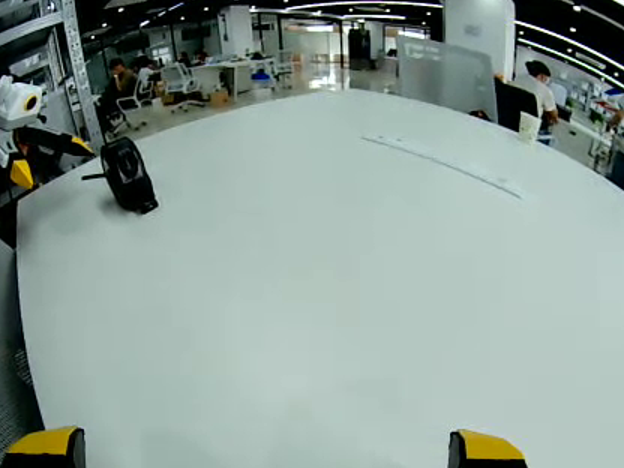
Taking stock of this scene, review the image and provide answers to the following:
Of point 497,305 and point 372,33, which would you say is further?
point 372,33

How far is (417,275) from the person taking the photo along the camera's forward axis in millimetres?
248

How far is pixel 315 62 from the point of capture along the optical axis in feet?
16.18

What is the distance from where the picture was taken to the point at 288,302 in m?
0.23

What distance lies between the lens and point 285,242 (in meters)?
0.28

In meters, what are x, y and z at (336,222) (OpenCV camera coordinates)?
(0.024, -0.011, 0.307)

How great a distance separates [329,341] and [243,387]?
0.206ft

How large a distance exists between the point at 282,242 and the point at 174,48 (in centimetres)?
633.2

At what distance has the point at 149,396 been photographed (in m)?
0.16

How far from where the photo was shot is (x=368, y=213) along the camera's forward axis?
32.0cm

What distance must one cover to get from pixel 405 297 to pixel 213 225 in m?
0.19

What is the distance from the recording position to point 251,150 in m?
0.47

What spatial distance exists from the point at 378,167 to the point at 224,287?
27.2 centimetres

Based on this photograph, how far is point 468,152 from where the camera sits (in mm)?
486

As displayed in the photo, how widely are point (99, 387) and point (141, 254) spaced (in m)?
0.14

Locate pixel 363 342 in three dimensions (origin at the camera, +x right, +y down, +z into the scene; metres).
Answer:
(0.035, 0.070, 0.196)

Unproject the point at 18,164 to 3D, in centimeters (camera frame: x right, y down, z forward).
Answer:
(-37.0, -11.0, 27.4)

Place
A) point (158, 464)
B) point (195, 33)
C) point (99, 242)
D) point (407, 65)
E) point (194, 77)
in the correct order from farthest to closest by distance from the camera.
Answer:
point (195, 33) > point (194, 77) > point (407, 65) > point (99, 242) > point (158, 464)

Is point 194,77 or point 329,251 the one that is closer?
point 329,251

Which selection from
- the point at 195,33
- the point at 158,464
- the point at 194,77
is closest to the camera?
the point at 158,464

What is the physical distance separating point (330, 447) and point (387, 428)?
34mm

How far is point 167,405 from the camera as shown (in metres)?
0.15
